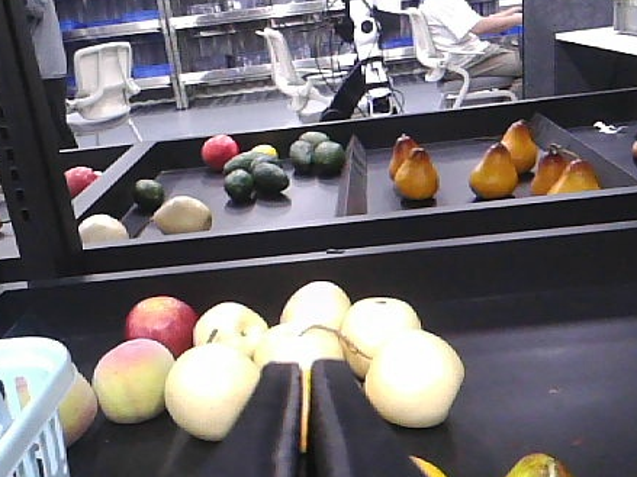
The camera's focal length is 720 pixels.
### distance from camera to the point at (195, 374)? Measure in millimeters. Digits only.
607

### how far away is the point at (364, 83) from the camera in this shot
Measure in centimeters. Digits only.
240.4

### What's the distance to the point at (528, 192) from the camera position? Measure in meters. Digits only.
1.178

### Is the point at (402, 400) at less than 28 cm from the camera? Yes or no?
no

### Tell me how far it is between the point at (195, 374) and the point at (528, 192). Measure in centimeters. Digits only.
74.9

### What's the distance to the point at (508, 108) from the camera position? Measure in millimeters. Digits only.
1577

